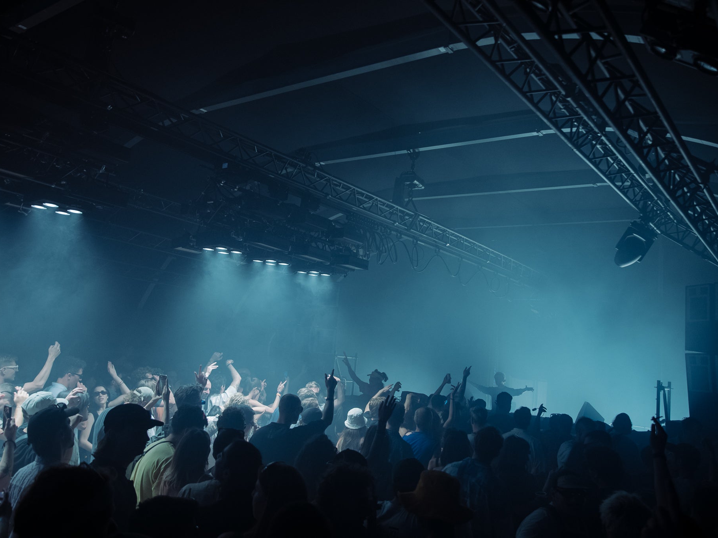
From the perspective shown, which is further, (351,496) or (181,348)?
(181,348)

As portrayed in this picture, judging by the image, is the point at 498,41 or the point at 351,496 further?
the point at 498,41

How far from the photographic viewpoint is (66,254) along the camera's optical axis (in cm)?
1123

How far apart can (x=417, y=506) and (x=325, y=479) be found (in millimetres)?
467

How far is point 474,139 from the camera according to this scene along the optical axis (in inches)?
311

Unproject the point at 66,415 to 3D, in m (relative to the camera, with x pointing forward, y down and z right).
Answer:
(2.84, 0.85, -1.69)

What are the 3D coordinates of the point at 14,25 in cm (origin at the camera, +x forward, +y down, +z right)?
(549, -272, -384)

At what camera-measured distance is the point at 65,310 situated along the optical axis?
38.1 feet

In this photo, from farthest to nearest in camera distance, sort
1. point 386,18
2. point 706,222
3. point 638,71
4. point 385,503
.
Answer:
point 706,222
point 386,18
point 638,71
point 385,503

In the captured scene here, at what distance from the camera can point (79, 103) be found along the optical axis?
542 cm

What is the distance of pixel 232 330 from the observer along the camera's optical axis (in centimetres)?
1426

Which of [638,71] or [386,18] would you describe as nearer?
[638,71]

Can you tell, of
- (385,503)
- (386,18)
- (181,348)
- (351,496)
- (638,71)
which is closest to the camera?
(351,496)

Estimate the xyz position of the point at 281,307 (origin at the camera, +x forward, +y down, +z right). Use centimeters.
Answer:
(1461, 117, -235)

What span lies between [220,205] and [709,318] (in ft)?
27.9

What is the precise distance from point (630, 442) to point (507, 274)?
8.53 m

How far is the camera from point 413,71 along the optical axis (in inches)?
263

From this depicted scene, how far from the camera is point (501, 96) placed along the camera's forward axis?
279 inches

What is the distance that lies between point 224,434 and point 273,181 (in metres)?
5.11

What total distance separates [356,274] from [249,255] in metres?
7.33

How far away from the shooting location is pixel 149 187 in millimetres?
10878

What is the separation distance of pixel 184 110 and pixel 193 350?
9014mm

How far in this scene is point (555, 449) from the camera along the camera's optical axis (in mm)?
5313
